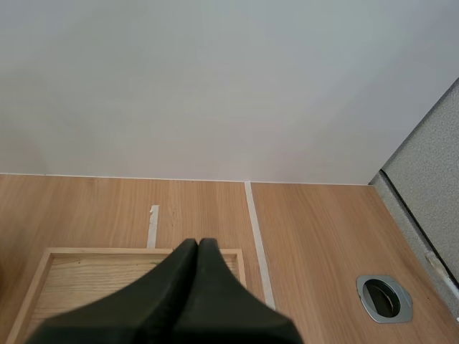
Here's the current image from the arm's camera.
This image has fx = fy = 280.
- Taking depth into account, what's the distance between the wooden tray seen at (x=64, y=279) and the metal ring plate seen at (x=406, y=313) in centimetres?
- Between the wooden tray seen at (x=64, y=279) and the metal ring plate seen at (x=406, y=313), the distance is 46.5 cm.
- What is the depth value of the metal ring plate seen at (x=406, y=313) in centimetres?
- Measured from the camera, the metal ring plate seen at (x=406, y=313) is 39.1 cm away.
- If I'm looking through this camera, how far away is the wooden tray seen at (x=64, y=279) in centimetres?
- From the viewpoint of this photo, the wooden tray seen at (x=64, y=279) is 34.7 cm away.
